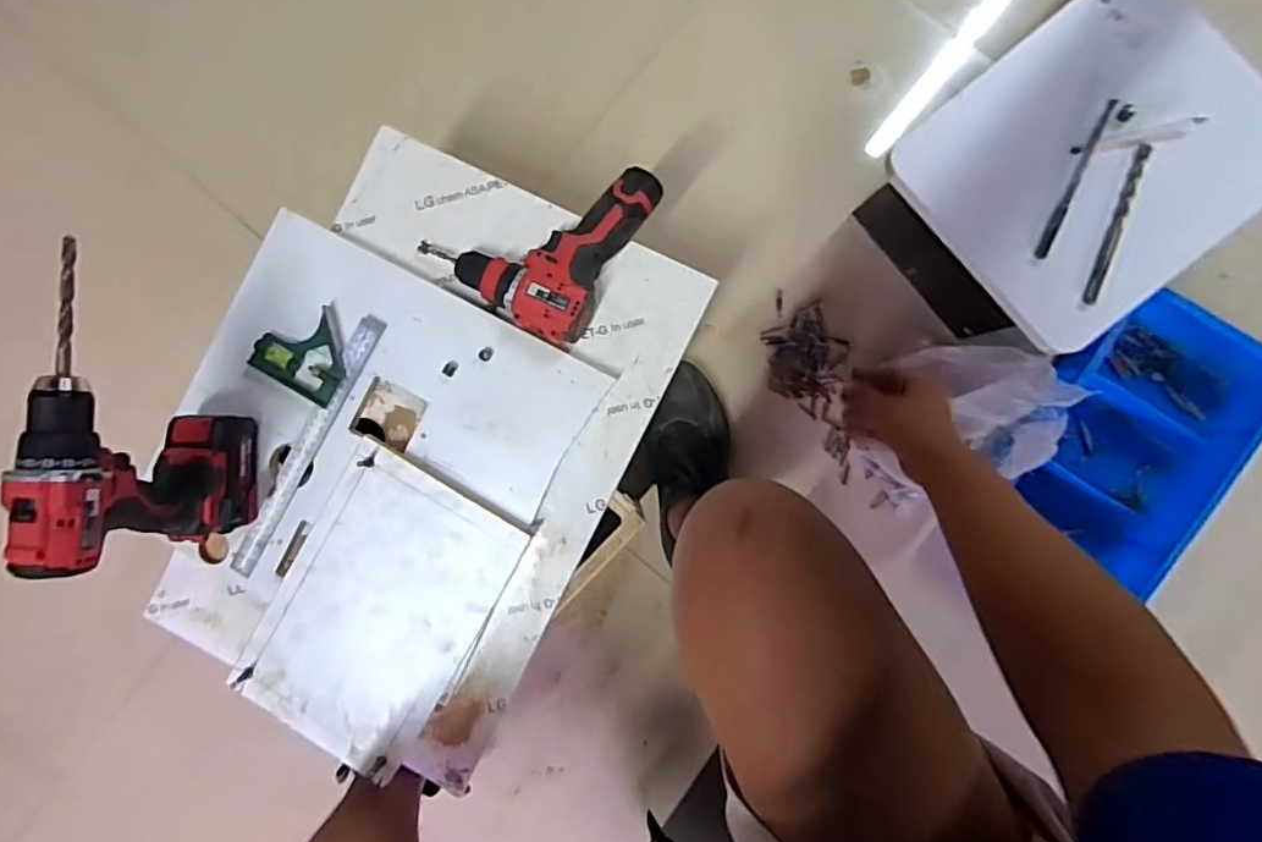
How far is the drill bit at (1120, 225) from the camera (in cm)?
65.3
